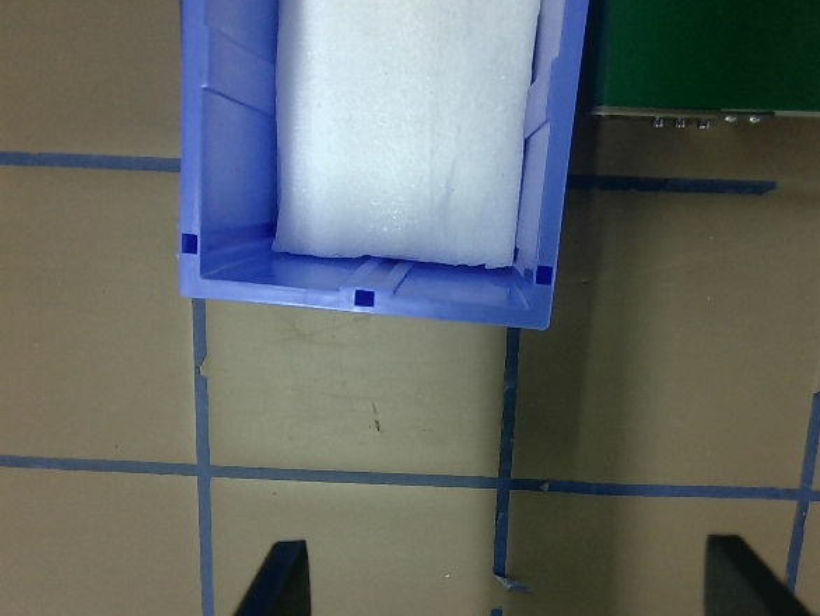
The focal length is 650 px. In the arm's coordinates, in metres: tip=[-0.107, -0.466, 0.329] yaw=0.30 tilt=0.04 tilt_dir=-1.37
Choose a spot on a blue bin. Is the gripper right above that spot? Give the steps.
Blue bin: pixel (228, 158)
Spot straight below the gripper: (472, 329)
Offset right in the image ~ -0.141 m
Offset up in the image ~ 0.121 m
Image right, in the arm's axes = (cos(yaw), sin(yaw)) = (cos(0.30), sin(0.30)) = (0.955, 0.296)
Image up, in the arm's axes = (-sin(yaw), cos(yaw)) = (-0.296, 0.955)
Move = offset right * image right + offset up * image up = -0.141 * (0.955, 0.296) + 0.121 * (-0.296, 0.955) = (-0.170, 0.074) m
Goal = tip + move = (-0.107, -0.466) + (-0.170, 0.074) = (-0.277, -0.392) m
Distance to move = sqrt((-0.170)**2 + 0.074**2) = 0.185 m
Lined up (within 0.02 m)? 0.185 >= 0.02, so no
